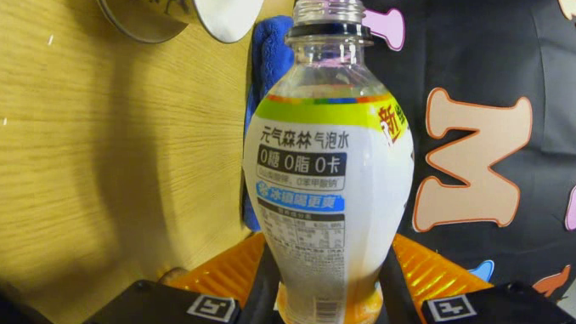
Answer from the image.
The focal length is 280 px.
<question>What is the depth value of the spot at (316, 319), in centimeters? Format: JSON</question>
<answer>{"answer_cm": 13.0}</answer>
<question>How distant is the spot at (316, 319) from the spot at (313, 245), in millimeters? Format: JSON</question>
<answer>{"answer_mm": 77}</answer>
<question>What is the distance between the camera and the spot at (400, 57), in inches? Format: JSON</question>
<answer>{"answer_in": 26.2}</answer>
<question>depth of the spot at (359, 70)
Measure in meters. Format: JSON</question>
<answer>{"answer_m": 0.086}</answer>
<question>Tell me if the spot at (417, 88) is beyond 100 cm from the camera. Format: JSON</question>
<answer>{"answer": false}</answer>
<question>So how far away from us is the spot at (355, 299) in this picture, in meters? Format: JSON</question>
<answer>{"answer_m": 0.117}</answer>
